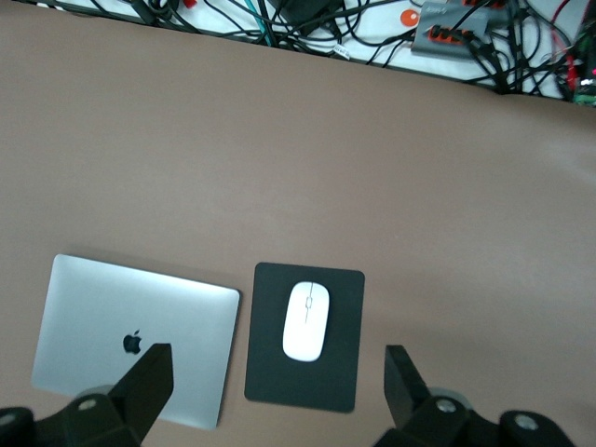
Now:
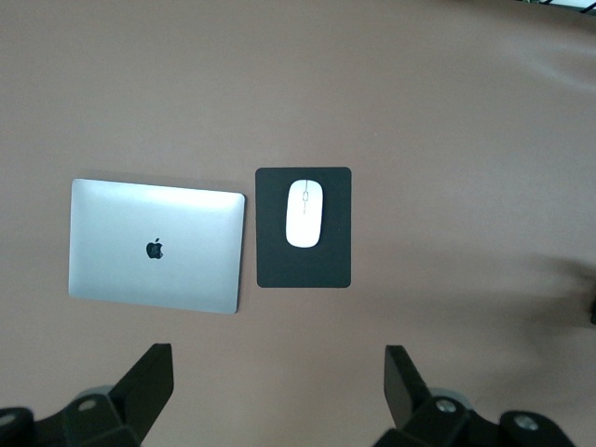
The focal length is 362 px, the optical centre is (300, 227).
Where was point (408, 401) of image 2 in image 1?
on the gripper
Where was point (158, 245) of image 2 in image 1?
[137, 339]
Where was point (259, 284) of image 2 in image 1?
[246, 397]
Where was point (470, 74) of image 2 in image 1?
[509, 179]
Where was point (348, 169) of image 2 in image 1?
[362, 274]
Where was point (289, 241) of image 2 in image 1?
[285, 352]
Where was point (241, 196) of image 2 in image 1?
[236, 292]
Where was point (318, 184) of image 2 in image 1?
[325, 289]
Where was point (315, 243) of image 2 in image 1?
[315, 357]
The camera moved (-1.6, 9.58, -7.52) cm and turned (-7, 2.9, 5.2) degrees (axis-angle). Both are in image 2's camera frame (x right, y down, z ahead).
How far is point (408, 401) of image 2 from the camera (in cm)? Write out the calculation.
In image 1: it moves with the camera, so can't triangulate
Depth ≈ 11.6 cm
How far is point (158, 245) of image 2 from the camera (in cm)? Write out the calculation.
In image 1: (137, 339)
Lens distortion: small
Without the rotation = (137, 339) rotated by (7, -2.9, -5.2) degrees = (129, 309)
Parallax in y = 309 − 245 = 64 px
Pixels from centre = 309 − 227 = 82 px
Depth = (focal length × move down − pixels from centre × move ahead) / parallax = (362 × 9.58 − 82 × (-7.52)) / 64 = (3467.96 − (-616.64)) / 64 = 4084.6 / 64 = 63.8 cm
